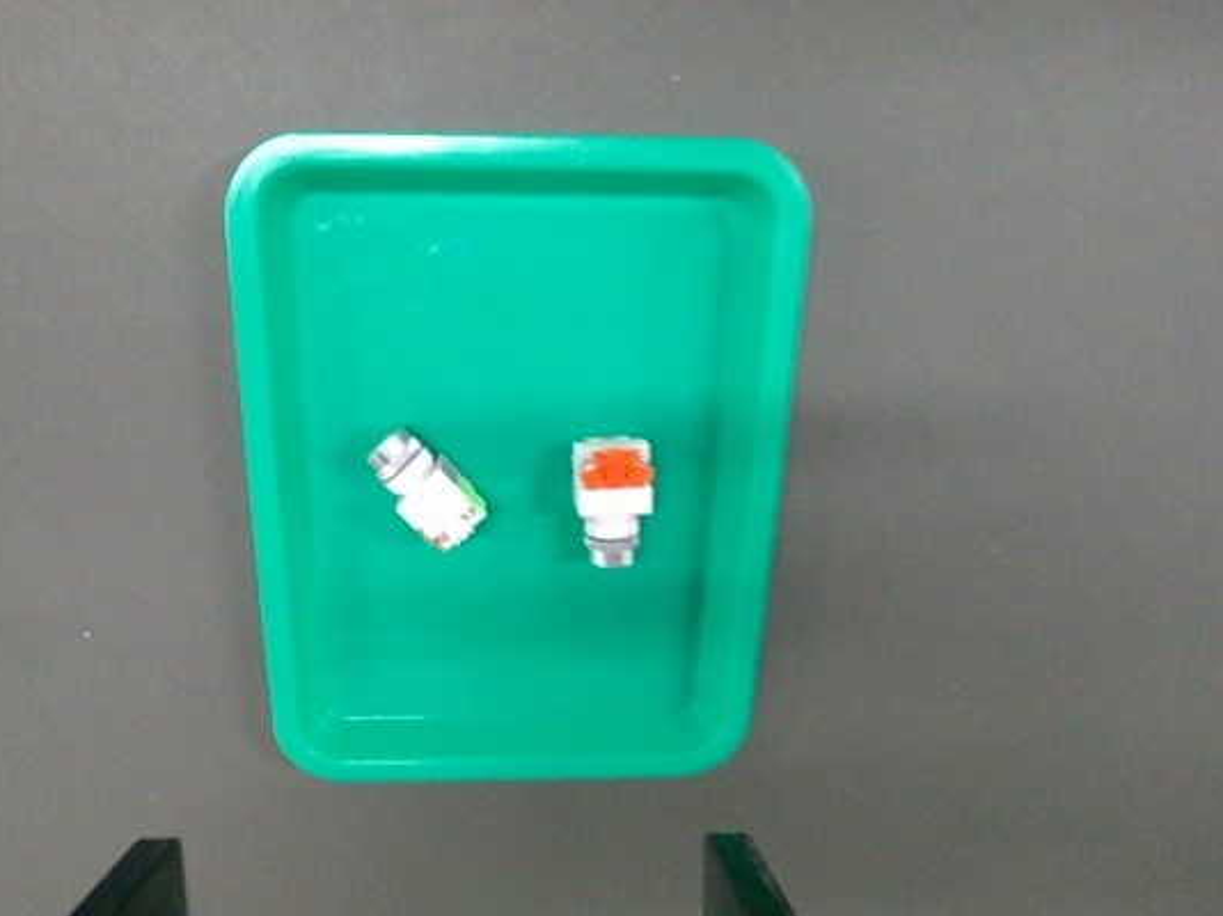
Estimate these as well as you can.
> Hey, how wide's the green tray at pixel (509,298)? A rough figure will do.
10 in
